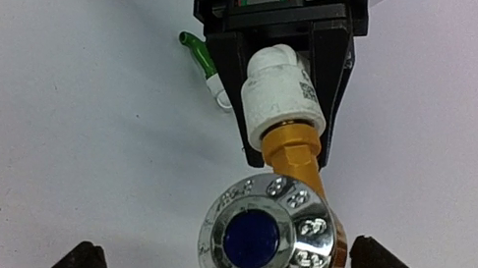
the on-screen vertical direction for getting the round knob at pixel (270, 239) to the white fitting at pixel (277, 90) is up
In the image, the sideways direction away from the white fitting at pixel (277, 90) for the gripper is left.
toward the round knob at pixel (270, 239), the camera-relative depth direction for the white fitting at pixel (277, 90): closer
